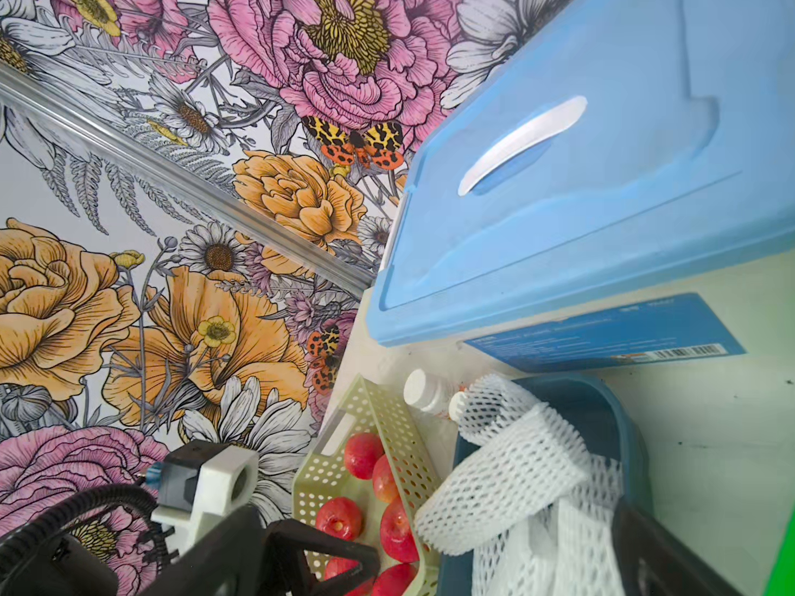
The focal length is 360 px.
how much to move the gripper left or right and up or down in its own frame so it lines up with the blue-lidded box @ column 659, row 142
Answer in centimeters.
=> 10.3 cm to the right and 7.8 cm up
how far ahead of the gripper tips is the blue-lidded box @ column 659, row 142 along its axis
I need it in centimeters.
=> ~12.5 cm
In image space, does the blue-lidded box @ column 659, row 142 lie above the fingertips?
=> yes
